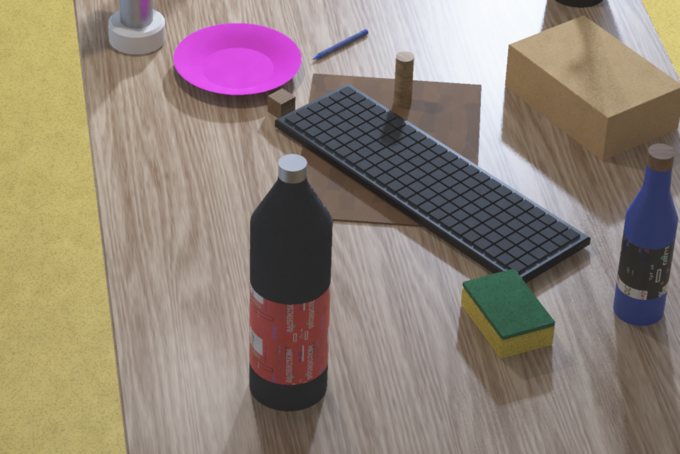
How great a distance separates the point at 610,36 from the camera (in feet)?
9.706

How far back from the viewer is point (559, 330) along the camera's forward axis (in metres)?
2.589

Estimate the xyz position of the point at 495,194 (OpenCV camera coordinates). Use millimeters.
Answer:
(193, -41, 2759)

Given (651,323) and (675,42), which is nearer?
(651,323)

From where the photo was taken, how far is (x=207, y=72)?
2977 mm

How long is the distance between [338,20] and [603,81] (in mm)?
420

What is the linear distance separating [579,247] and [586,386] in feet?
0.785

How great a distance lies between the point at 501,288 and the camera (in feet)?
8.502

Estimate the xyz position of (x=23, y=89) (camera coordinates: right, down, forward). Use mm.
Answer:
(-647, -281, 4545)

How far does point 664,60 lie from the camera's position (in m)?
3.040

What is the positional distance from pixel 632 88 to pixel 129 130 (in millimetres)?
651

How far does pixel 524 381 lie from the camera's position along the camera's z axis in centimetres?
251.8

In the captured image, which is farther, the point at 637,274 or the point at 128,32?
the point at 128,32

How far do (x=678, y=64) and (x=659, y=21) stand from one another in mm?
168

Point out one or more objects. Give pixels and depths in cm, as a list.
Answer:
- block (280,103): 288.9 cm
- cylinder (404,79): 290.1 cm

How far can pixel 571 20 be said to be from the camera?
9.800 feet

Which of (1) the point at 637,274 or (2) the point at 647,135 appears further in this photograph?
(2) the point at 647,135

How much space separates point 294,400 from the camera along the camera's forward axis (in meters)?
2.457
